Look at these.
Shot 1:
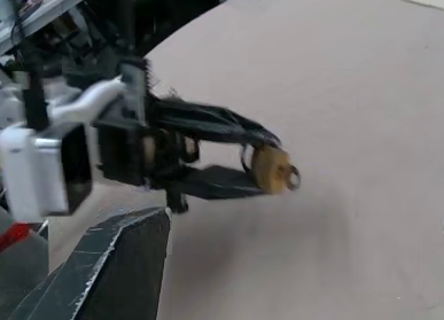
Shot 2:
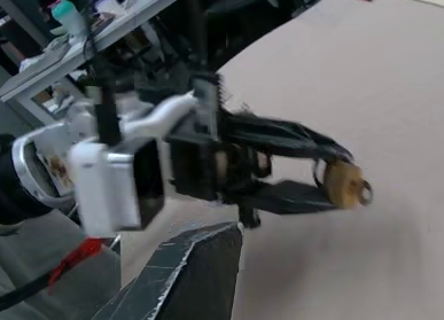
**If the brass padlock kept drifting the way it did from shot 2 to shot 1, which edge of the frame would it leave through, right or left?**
left

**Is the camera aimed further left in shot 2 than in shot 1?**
yes

